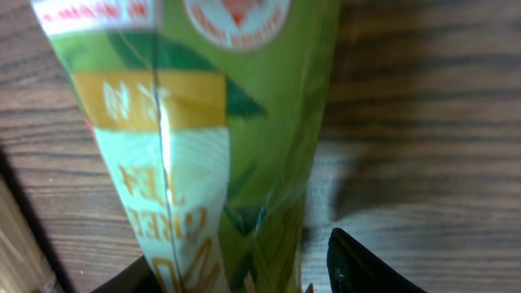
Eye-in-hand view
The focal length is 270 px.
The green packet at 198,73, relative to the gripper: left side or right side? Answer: left
